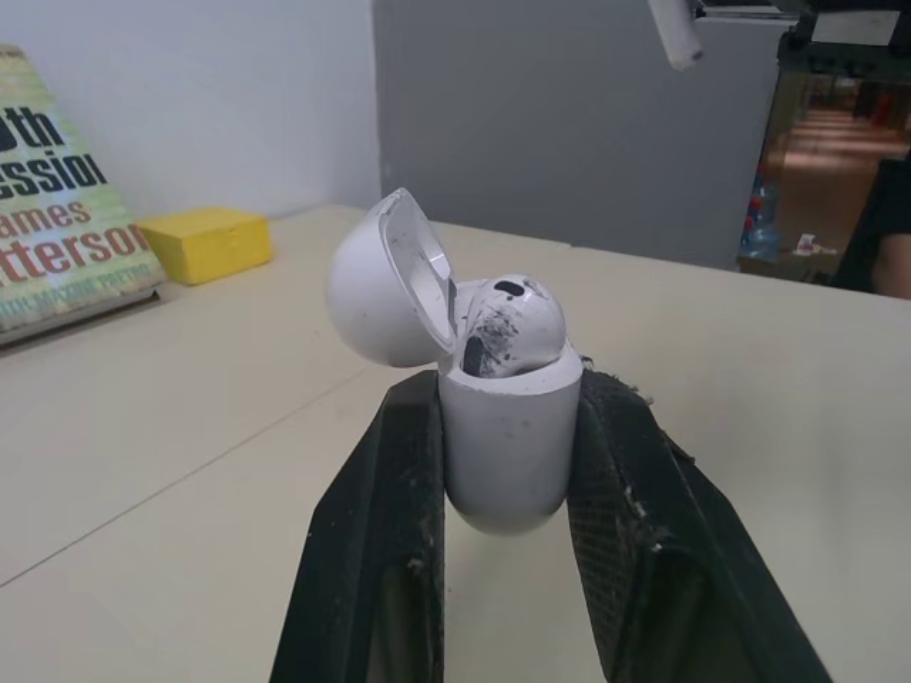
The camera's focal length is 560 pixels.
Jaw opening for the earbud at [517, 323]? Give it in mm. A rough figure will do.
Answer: 13
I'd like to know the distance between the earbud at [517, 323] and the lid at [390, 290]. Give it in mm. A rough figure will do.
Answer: 17
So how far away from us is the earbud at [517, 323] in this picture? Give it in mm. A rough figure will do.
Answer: 73
